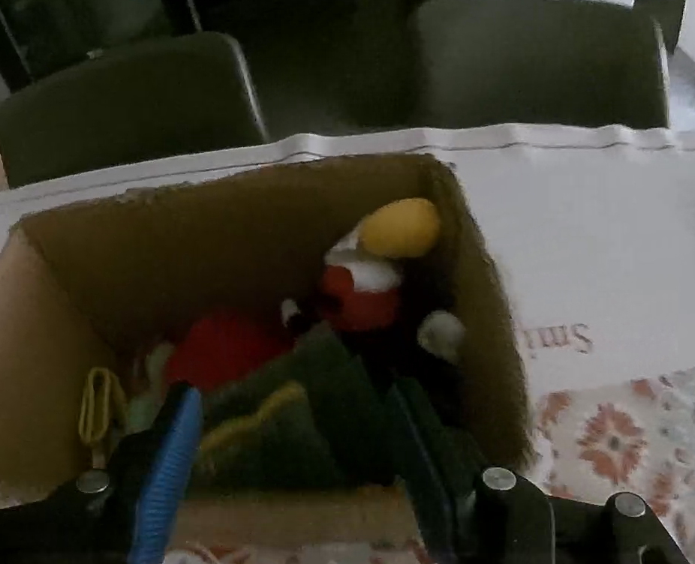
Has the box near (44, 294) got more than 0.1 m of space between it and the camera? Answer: yes
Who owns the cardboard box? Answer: I can't tell from the photo who owns the box.
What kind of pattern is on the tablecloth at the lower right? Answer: A reddish-orange floral pattern
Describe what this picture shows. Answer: An open cardboard box holding a red and white plush toy with a yellow top, some dark green cloth and other items sits on a covered table, with gripper fingers in front and dark chairs behind.
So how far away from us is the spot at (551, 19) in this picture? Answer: 0.454 m
